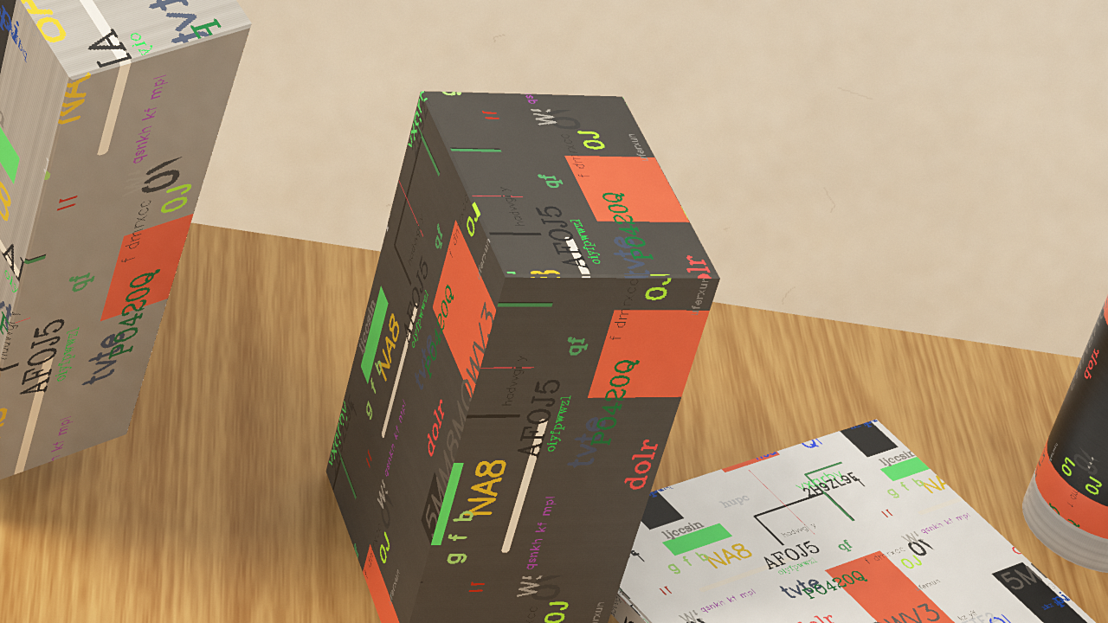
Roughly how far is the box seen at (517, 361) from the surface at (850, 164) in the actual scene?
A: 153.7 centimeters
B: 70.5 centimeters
B
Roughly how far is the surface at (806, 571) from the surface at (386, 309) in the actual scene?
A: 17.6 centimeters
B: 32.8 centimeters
A
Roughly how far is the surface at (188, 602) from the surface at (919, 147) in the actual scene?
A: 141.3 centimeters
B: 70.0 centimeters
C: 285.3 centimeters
B
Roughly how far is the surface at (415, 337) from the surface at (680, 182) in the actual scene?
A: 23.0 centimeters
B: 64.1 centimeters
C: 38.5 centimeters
B
